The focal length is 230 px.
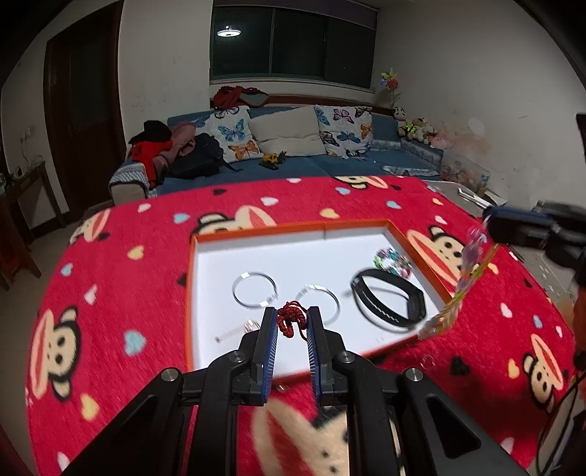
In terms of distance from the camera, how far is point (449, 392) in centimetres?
16.4

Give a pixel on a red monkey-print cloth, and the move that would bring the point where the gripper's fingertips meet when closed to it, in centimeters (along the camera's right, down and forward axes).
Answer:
(110, 293), offset (-24.9, 1.8, 9.7)

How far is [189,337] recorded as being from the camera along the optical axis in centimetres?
17.7

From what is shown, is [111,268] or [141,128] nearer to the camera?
[111,268]

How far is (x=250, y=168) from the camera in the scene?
54.52 inches

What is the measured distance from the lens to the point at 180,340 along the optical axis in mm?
200

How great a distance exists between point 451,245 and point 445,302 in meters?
0.171

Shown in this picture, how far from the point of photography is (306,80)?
6.539 feet

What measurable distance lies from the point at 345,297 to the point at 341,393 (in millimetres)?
197

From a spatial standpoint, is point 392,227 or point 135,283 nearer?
point 135,283

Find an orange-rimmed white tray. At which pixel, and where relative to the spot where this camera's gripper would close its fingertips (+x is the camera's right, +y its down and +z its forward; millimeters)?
(256, 231), offset (-48, -65, 164)

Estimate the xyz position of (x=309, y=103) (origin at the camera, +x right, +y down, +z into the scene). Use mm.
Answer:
(150, -1448, 1794)

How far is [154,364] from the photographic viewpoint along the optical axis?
175 mm

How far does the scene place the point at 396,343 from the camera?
7.44 inches

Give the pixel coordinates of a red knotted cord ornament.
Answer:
[290,318]

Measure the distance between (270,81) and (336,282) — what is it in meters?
2.482

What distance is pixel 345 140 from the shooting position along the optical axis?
5.614 feet

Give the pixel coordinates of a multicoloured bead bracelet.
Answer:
(393, 261)

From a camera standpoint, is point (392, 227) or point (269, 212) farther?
point (269, 212)

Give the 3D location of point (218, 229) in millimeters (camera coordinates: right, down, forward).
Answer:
(-118, -40, 340)

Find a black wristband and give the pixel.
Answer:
(388, 299)

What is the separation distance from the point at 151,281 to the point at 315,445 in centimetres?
26.5
